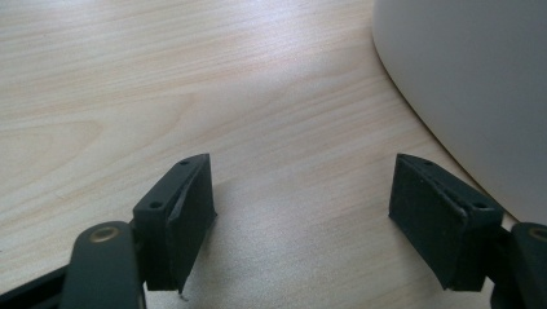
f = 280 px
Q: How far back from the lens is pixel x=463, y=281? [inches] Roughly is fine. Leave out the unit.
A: 3
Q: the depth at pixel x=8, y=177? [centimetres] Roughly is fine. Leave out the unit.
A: 12
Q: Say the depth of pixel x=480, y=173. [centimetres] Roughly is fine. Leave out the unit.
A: 11
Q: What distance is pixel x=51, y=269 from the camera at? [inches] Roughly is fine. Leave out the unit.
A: 4
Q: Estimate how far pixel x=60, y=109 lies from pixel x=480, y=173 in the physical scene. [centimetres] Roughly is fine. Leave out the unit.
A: 19
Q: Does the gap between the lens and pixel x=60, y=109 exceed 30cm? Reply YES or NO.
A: NO
